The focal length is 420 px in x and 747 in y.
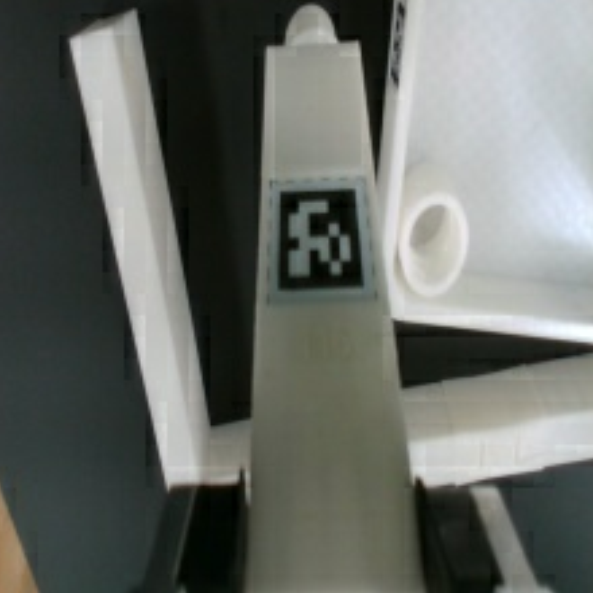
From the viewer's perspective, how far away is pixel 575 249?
0.237m

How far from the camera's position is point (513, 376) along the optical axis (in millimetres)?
262

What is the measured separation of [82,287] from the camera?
0.261 metres

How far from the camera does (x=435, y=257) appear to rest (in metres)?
0.226

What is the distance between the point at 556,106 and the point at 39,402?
325mm

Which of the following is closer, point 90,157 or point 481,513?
point 481,513

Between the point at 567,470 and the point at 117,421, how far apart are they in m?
0.303

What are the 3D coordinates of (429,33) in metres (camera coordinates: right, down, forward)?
(0.065, -0.073, 0.208)

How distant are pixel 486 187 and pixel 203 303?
0.546ft

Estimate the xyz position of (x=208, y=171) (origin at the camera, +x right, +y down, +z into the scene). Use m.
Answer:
(-0.049, -0.039, 0.238)

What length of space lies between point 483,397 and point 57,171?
0.258 meters

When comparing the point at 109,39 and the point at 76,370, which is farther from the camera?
the point at 76,370

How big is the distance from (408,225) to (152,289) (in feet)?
0.437

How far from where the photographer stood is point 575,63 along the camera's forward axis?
21.0cm

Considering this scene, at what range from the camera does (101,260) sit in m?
0.255

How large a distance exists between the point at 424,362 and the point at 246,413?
11.6 centimetres

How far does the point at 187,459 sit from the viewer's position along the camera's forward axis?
256 mm

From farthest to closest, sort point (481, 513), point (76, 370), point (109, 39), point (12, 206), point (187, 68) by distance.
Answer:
1. point (76, 370)
2. point (12, 206)
3. point (187, 68)
4. point (109, 39)
5. point (481, 513)

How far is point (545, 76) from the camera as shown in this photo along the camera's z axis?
212mm

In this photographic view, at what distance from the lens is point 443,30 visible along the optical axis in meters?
0.208

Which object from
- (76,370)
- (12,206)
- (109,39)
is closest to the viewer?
(109,39)

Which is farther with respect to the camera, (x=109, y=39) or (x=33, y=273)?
(x=33, y=273)

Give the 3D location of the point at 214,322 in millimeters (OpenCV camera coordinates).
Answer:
(-51, 9, 264)
